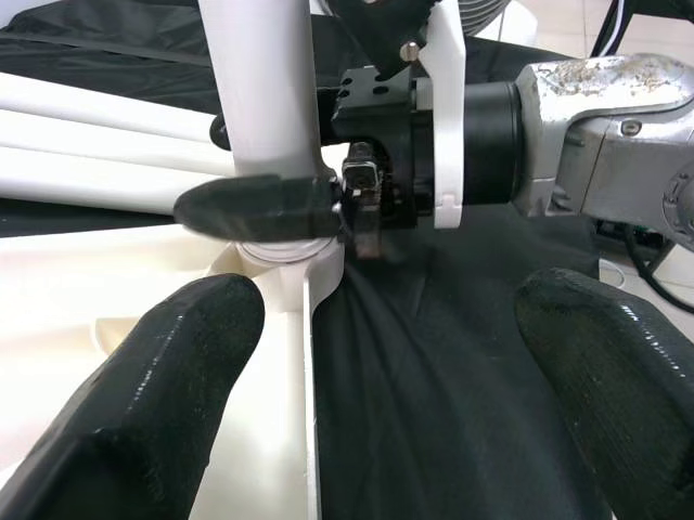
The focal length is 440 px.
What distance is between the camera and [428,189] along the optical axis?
16.9 cm

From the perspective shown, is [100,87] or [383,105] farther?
[100,87]

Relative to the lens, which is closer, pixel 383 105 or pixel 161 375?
pixel 161 375

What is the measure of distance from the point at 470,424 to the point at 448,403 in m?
0.01

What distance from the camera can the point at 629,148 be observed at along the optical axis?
0.14m

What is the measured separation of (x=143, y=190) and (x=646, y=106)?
0.788 ft

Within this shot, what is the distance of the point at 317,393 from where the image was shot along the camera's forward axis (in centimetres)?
19.6

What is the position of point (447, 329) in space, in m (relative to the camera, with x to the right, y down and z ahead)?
(0.048, 0.036, 0.218)

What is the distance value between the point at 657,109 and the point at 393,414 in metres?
0.15

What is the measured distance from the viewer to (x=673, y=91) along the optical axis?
0.14 metres

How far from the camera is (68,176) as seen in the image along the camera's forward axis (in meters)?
0.25

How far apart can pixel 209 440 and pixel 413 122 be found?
12.1 centimetres

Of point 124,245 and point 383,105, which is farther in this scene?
point 124,245

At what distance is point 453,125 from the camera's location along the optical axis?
5.74 inches

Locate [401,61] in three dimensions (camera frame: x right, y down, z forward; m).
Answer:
(0.016, -0.061, 0.136)

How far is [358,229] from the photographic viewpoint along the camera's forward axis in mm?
160

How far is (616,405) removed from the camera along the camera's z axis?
0.07m

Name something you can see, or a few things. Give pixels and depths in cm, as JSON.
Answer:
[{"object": "corner socket", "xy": [283, 257], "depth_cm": 19.4}]
